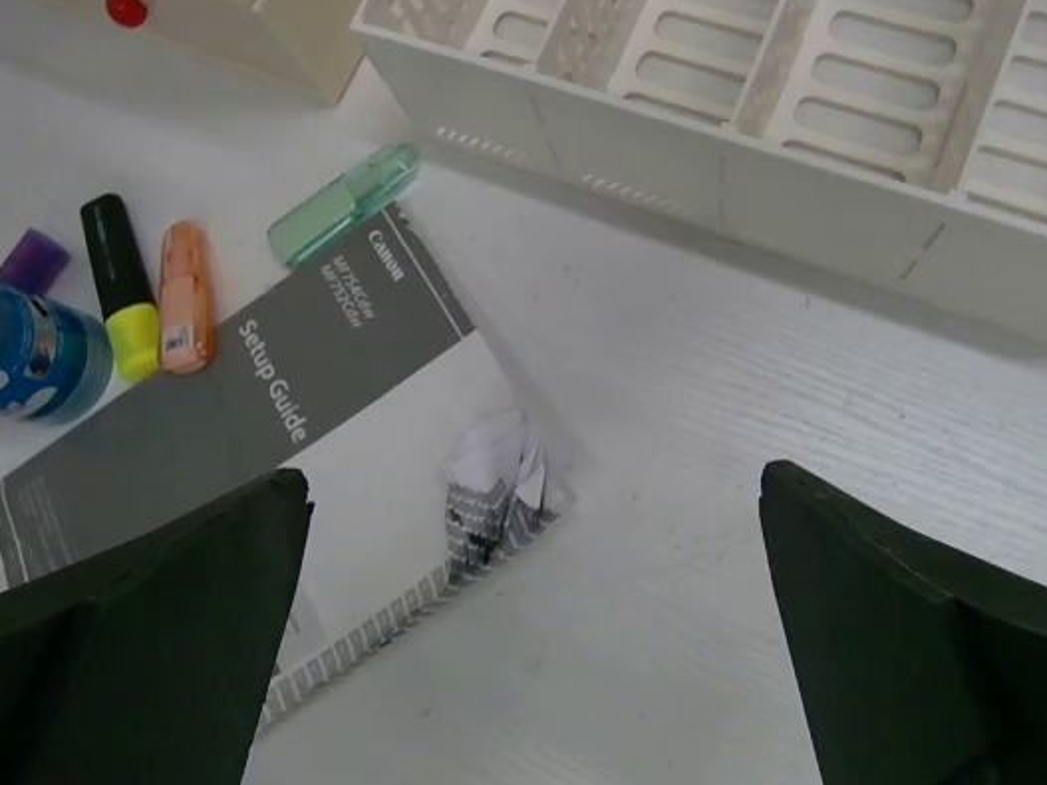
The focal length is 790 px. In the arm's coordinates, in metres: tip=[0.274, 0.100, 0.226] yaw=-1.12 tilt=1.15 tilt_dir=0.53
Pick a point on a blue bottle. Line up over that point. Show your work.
Blue bottle: pixel (10, 350)
Going straight down, the gripper lands at: (633, 543)
Offset right in the image ≈ -0.274 m
Offset up in the image ≈ 0.088 m
Image right, in the arm's axes = (cos(yaw), sin(yaw)) = (cos(-1.12), sin(-1.12)) = (0.436, -0.900)
Image up, in the arm's axes = (-sin(yaw), cos(yaw)) = (0.900, 0.436)
Move = offset right × image right + offset up × image up = -0.274 × (0.436, -0.900) + 0.088 × (0.900, 0.436) = (-0.040, 0.285) m
Target = tip + move = (0.274, 0.100) + (-0.040, 0.285) = (0.234, 0.385) m
Length of the move = √((-0.040)² + 0.285²) = 0.288 m
Lined up before the move (within 0.02 m)? 0.288 ≥ 0.02, so no
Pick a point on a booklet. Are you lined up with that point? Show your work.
Booklet: pixel (388, 513)
Going straight down, the gripper lands at: (633, 543)
Offset right in the image ≈ -0.112 m
Offset up in the image ≈ 0.016 m
Image right, in the arm's axes = (cos(yaw), sin(yaw)) = (cos(-1.12), sin(-1.12)) = (0.436, -0.900)
Image up, in the arm's axes = (-sin(yaw), cos(yaw)) = (0.900, 0.436)
Move = offset right × image right + offset up × image up = -0.112 × (0.436, -0.900) + 0.016 × (0.900, 0.436) = (-0.034, 0.108) m
Target = tip + move = (0.274, 0.100) + (-0.034, 0.108) = (0.240, 0.208) m
Length of the move = √((-0.034)² + 0.108²) = 0.113 m
Lined up (within 0.02 m)? 0.113 ≥ 0.02, so no
